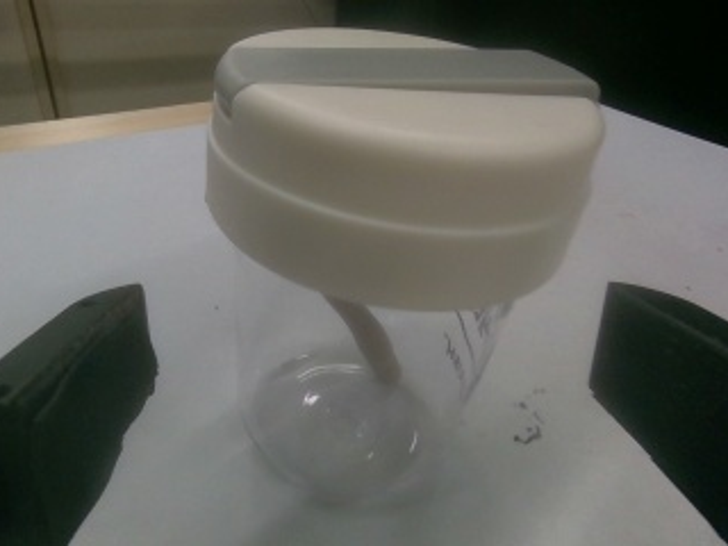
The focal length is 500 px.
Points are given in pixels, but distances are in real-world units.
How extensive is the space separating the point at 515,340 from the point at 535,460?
0.059m

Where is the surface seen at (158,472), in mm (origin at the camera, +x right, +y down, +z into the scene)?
(-62, 60, 144)

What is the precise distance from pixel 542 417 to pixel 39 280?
0.210m

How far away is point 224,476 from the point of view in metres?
0.147

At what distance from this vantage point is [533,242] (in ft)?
0.291

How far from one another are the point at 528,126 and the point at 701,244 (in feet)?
0.947

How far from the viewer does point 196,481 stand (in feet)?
0.473

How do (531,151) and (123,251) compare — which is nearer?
(531,151)

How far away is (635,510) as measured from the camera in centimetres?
16.2

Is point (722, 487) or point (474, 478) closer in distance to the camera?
point (722, 487)

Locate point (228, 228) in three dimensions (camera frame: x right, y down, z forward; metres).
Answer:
(-0.026, -0.009, 0.094)

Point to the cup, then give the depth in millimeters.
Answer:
(376, 262), 83 millimeters

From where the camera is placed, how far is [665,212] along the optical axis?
1.131ft

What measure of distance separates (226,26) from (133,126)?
120.1 cm

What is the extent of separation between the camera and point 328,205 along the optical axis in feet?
0.265

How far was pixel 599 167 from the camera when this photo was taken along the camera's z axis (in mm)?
393

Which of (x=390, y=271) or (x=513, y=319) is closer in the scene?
(x=390, y=271)

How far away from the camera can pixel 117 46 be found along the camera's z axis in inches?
49.77
